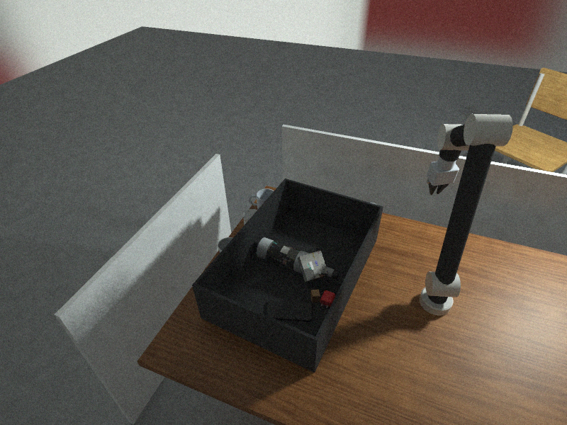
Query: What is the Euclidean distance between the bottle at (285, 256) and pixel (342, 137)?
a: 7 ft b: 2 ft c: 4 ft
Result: b
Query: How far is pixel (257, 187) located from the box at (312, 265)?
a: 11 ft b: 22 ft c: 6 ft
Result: c
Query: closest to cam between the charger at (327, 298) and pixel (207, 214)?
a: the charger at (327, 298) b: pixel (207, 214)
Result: a
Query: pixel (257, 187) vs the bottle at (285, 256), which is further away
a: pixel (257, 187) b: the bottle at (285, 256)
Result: a
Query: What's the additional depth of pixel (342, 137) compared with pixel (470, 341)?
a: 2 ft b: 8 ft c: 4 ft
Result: a
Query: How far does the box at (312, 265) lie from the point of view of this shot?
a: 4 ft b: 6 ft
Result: a
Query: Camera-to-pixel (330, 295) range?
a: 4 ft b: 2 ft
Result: a
